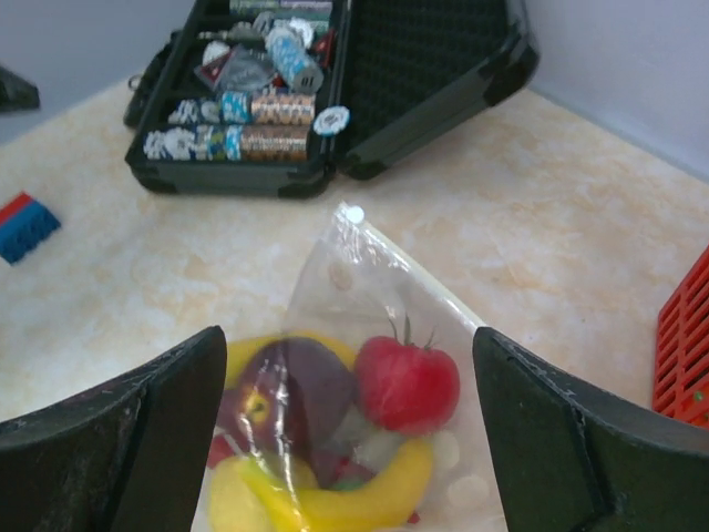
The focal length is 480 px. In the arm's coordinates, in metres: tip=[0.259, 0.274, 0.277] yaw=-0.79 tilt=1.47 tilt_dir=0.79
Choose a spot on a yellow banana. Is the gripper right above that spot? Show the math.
Yellow banana: pixel (370, 509)
Going straight down, the gripper lands at: (355, 471)
Offset right in the image ≈ 0.009 m
Offset up in the image ≈ -0.023 m
Image right, in the arm's axes = (cos(yaw), sin(yaw)) = (cos(-0.79), sin(-0.79)) = (0.704, -0.710)
Image up, in the arm's axes = (-sin(yaw), cos(yaw)) = (0.710, 0.704)
Move = offset right · image right + offset up · image up = 0.009 · (0.704, -0.710) + (-0.023) · (0.710, 0.704) = (-0.010, -0.023) m
Goal = tip + move = (0.259, 0.274) + (-0.010, -0.023) = (0.249, 0.251) m
Length of the move = √((-0.010)² + (-0.023)²) = 0.025 m
Lined up (within 0.02 m)? 0.025 ≥ 0.02, so no
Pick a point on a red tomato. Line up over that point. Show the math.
Red tomato: pixel (406, 374)
Going straight down, the gripper lands at: (355, 471)
Offset right in the image ≈ 0.034 m
Offset up in the image ≈ 0.063 m
Image right, in the arm's axes = (cos(yaw), sin(yaw)) = (cos(-0.79), sin(-0.79)) = (0.704, -0.710)
Image up, in the arm's axes = (-sin(yaw), cos(yaw)) = (0.710, 0.704)
Move = offset right · image right + offset up · image up = 0.034 · (0.704, -0.710) + 0.063 · (0.710, 0.704) = (0.069, 0.020) m
Goal = tip + move = (0.259, 0.274) + (0.069, 0.020) = (0.328, 0.294) m
Length of the move = √(0.069² + 0.020²) = 0.072 m
Lined up before moving (within 0.02 m)? 0.072 ≥ 0.02, so no
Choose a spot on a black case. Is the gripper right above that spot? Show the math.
Black case: pixel (435, 55)
Going straight down, the gripper lands at: (355, 471)
Offset right in the image ≈ 0.075 m
Offset up in the image ≈ 0.369 m
Image right, in the arm's axes = (cos(yaw), sin(yaw)) = (cos(-0.79), sin(-0.79)) = (0.704, -0.710)
Image up, in the arm's axes = (-sin(yaw), cos(yaw)) = (0.710, 0.704)
Move = offset right · image right + offset up · image up = 0.075 · (0.704, -0.710) + 0.369 · (0.710, 0.704) = (0.315, 0.207) m
Goal = tip + move = (0.259, 0.274) + (0.315, 0.207) = (0.574, 0.481) m
Length of the move = √(0.315² + 0.207²) = 0.377 m
Lined up (within 0.02 m)? 0.377 ≥ 0.02, so no
